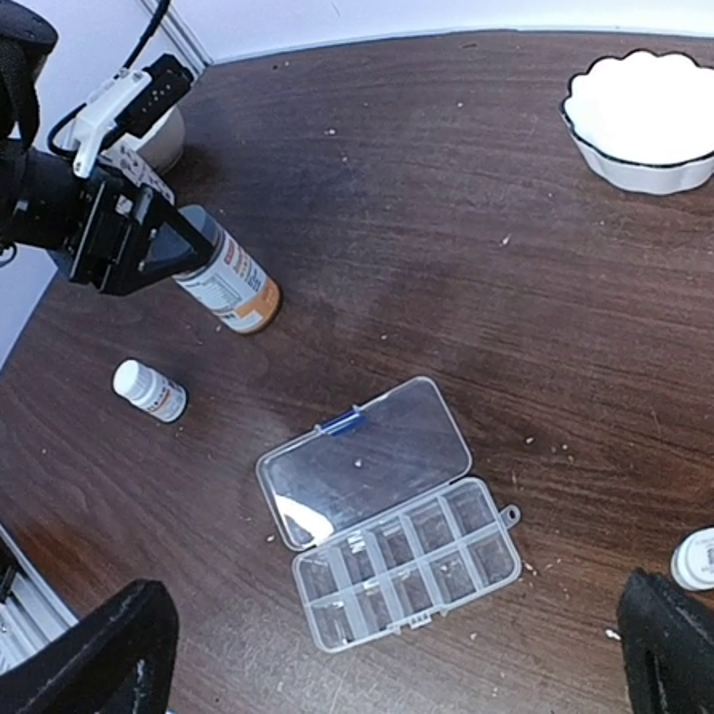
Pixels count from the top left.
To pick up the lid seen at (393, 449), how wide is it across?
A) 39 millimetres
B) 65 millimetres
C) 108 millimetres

B

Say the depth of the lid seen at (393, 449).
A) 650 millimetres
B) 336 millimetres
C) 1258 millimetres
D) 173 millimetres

B

